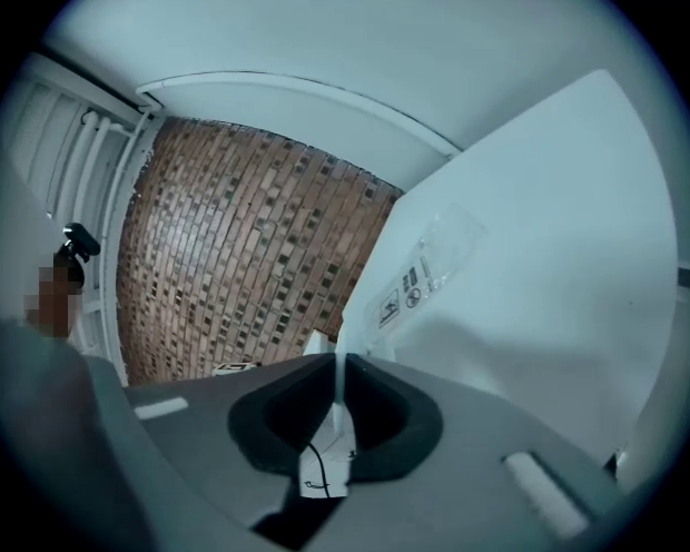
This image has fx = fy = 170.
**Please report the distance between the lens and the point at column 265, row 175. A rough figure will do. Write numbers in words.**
seventy-two centimetres

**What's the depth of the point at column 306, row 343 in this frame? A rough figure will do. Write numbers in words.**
eighty-nine centimetres

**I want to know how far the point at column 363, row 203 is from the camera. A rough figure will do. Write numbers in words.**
seventy-nine centimetres

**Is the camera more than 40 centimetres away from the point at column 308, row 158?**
yep

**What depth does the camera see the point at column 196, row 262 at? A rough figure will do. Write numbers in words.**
seventy-six centimetres

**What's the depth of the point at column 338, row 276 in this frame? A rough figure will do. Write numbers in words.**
eighty-four centimetres

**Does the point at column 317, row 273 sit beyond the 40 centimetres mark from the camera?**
yep

